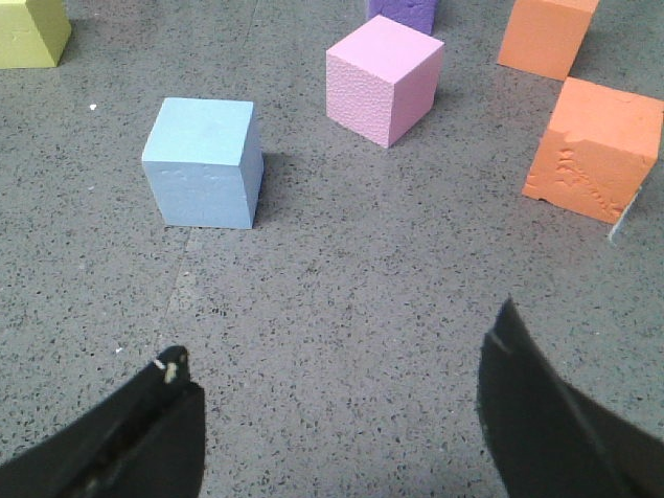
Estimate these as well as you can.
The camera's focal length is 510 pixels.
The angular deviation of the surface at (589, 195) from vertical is 1°.
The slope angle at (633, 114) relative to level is 1°.
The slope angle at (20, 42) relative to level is 89°.
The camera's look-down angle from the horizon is 54°.
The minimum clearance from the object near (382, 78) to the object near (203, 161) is 7 cm.
